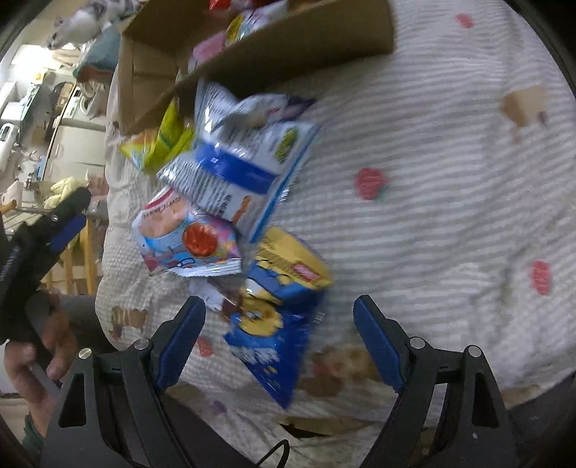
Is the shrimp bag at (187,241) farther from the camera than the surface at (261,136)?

Yes.

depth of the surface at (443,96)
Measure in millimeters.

98

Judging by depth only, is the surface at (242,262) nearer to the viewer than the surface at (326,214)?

No.

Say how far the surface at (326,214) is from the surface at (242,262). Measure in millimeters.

79

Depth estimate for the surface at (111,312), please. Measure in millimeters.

231

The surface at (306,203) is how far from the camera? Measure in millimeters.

156

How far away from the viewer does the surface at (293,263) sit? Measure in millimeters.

131

